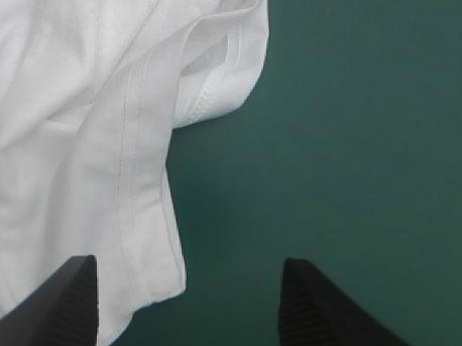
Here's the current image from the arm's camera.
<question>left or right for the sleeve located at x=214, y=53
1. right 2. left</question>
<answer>1</answer>
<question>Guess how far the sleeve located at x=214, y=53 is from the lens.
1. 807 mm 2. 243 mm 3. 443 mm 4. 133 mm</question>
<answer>2</answer>
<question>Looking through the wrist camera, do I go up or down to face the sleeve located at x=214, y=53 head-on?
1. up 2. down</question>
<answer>1</answer>
